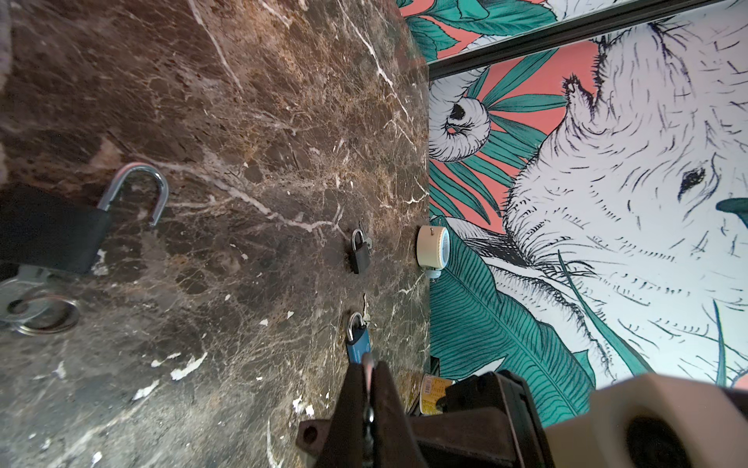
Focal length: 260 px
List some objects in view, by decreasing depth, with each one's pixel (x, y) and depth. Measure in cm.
1. black padlock: [360, 255], 32.7 cm
2. blue padlock: [358, 343], 31.6 cm

